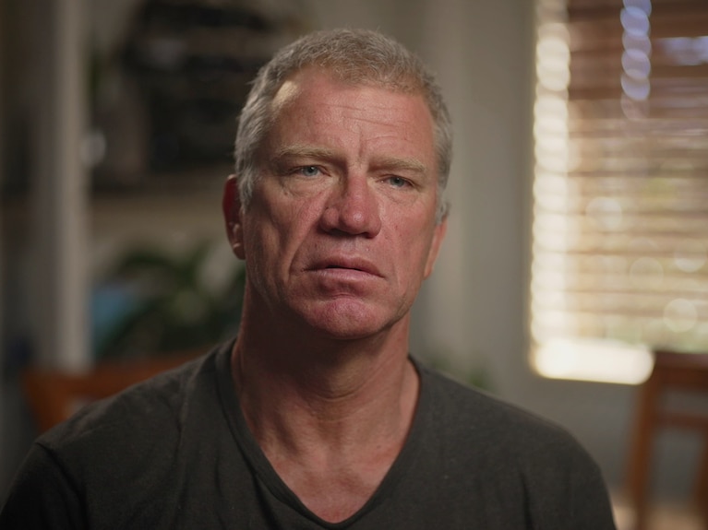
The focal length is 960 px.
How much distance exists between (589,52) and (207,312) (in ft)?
4.62

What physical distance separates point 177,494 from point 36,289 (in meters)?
1.87

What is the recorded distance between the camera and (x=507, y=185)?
3.21m

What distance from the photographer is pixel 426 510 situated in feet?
3.57

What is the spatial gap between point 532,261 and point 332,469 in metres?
2.13

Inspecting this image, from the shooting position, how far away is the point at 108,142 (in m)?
2.90

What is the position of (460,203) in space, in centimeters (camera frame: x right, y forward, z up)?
(36, 325, 21)

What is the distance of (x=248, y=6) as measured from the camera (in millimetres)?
3105

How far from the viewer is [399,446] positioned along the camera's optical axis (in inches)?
45.2

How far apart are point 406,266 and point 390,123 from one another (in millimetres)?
158

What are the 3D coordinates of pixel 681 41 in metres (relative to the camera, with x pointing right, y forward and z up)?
(0.94, 2.78, 0.64)

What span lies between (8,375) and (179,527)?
6.18 ft

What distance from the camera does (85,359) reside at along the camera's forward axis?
8.16ft

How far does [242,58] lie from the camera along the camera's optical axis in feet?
10.1

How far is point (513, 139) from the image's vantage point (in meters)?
3.18

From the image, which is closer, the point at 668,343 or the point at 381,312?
the point at 381,312

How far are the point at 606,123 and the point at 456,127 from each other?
530 millimetres

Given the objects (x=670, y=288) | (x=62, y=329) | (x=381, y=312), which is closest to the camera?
(x=381, y=312)

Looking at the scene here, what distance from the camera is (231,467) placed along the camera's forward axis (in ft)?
3.52

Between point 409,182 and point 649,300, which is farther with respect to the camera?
point 649,300

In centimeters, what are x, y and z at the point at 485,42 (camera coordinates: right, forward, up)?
(44, 322, 74)

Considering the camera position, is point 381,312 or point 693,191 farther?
point 693,191

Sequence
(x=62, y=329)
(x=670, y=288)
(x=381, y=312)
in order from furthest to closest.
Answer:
(x=670, y=288) → (x=62, y=329) → (x=381, y=312)
